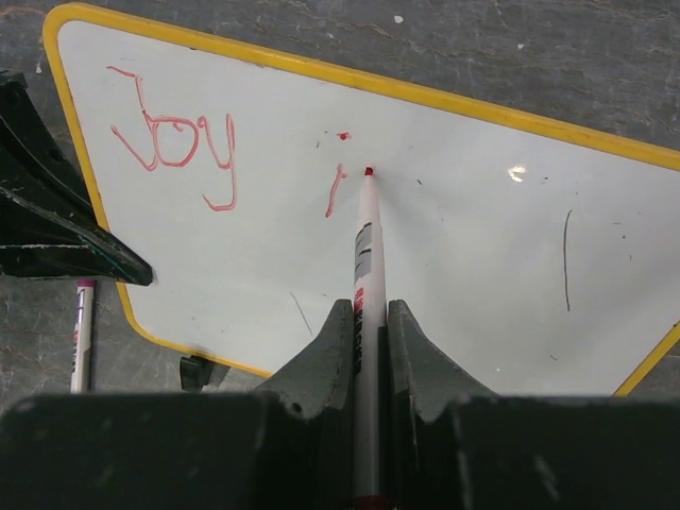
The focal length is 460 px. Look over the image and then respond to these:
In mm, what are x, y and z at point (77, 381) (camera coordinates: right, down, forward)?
(-183, 89, 336)

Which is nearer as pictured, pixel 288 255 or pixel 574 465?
pixel 574 465

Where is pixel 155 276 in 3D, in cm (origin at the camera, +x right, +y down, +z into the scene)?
(-10.8, 1.3, 28.0)

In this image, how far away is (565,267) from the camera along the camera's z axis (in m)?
0.193

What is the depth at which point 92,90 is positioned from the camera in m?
0.209

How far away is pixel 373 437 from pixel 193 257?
0.637 feet

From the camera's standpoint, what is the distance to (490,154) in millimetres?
172

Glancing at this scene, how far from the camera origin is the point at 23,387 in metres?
0.350

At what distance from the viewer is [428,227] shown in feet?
0.661

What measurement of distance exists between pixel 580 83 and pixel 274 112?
0.269 metres

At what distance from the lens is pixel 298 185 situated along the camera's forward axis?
0.682 feet

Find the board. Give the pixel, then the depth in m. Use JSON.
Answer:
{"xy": [483, 243], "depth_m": 0.198}

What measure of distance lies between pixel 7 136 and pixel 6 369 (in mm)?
192

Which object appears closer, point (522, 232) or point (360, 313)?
point (360, 313)

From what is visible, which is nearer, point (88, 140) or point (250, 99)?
point (250, 99)

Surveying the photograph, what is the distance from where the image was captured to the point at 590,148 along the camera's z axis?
159 mm

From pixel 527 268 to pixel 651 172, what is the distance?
6.3 cm

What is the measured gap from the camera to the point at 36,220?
0.257m

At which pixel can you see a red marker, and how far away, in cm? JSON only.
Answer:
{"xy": [368, 243], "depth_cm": 15.7}
